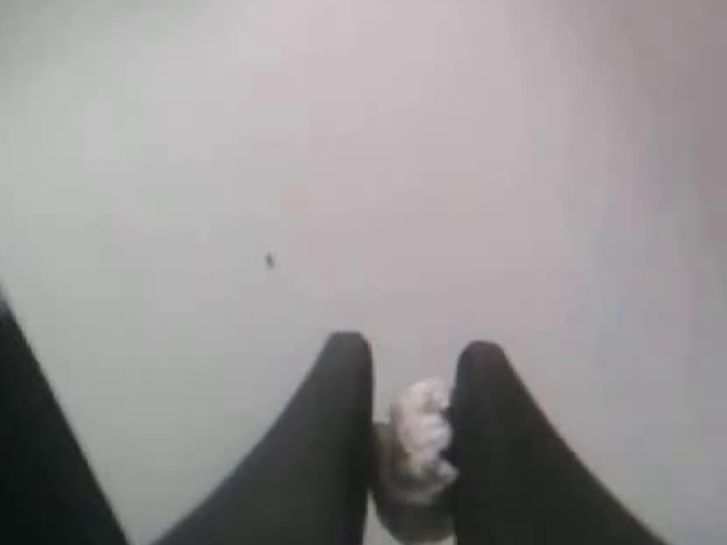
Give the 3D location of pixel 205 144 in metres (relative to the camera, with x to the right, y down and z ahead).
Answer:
(-0.051, -0.041, 0.279)

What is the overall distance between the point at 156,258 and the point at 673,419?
16.5 centimetres

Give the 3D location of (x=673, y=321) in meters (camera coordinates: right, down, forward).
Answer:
(0.092, 0.015, 0.253)

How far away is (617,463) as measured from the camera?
253 mm

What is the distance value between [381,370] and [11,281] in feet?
0.400

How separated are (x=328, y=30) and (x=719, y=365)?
0.518 ft

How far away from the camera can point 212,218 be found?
27.7 centimetres

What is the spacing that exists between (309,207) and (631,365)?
0.109m

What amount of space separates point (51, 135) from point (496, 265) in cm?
15.0

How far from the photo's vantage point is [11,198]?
288 mm

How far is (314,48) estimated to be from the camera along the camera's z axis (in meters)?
0.275

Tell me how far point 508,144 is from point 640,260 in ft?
0.174

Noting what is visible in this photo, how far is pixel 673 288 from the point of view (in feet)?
0.832

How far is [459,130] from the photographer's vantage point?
0.267 m

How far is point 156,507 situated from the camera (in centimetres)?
27.3

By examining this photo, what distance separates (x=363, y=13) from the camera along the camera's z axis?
273 millimetres

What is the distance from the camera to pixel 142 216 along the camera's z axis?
281 mm

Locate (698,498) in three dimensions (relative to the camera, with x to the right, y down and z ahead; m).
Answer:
(0.096, 0.064, 0.249)
